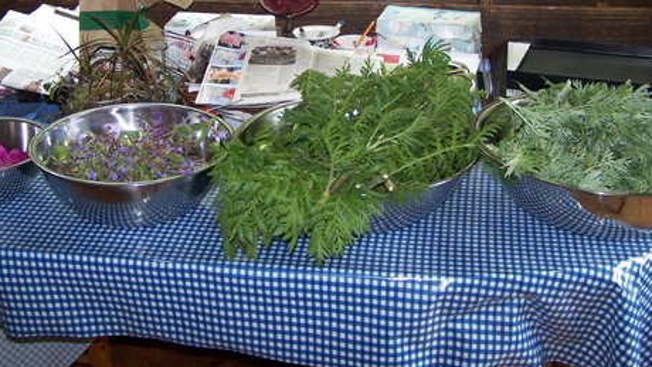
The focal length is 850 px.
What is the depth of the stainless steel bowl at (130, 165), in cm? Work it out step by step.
Edge pixels: (33, 137), (230, 136)
Real size ≈ 26.6 cm
Size in the image = sqrt((230 - 33)^2 + (137 - 136)^2) = 197 px
Distance from the camera = focal length * real size / size in the image = 850 * 26.6 / 197 = 114.8 cm
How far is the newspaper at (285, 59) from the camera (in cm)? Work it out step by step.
Edge pixels: (206, 65), (379, 65)
Real size ≈ 33.8 cm
Size in the image = 379 - 206 = 173 px
Distance from the camera = focal length * real size / size in the image = 850 * 33.8 / 173 = 166.1 cm
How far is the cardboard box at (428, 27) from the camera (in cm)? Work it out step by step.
Edge pixels: (375, 26), (481, 33)
Real size ≈ 24.0 cm
Size in the image = sqrt((481 - 375)^2 + (33 - 26)^2) = 106 px
Distance from the camera = focal length * real size / size in the image = 850 * 24.0 / 106 = 192.5 cm
